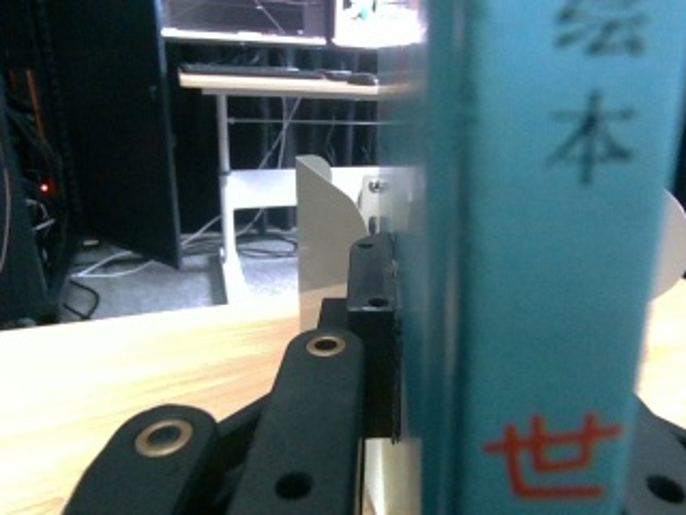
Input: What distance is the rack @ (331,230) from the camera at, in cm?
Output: 25.0 centimetres
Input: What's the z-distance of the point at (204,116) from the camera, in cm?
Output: 179.0 centimetres
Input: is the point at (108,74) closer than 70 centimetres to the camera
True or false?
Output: false
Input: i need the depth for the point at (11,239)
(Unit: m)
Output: 1.207 metres
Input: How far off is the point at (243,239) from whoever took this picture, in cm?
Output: 209.5 centimetres
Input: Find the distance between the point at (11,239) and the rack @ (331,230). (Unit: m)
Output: 1.260 metres
